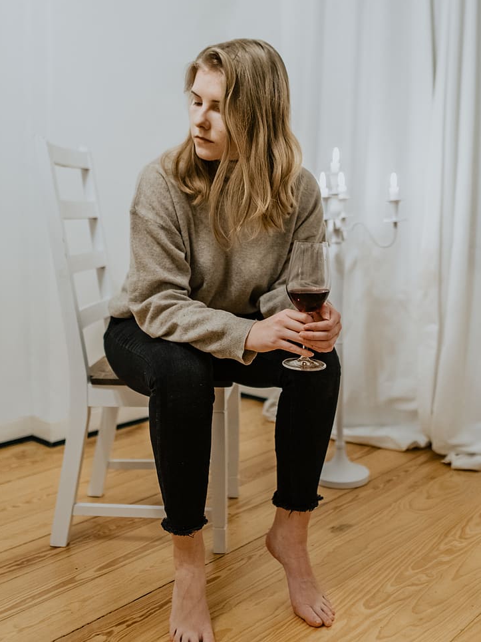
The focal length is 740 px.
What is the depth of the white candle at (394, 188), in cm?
204.9
